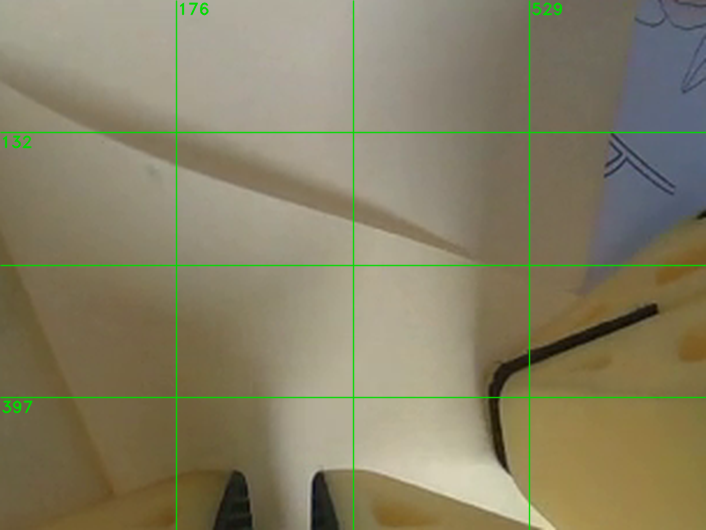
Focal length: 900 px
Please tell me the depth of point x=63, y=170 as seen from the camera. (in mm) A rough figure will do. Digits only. 80
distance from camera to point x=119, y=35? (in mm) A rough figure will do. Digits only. 82
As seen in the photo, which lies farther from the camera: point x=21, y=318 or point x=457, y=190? point x=457, y=190
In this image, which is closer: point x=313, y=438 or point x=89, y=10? point x=89, y=10
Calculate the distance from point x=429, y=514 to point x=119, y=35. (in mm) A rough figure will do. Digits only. 52
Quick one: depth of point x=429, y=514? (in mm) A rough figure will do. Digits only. 81
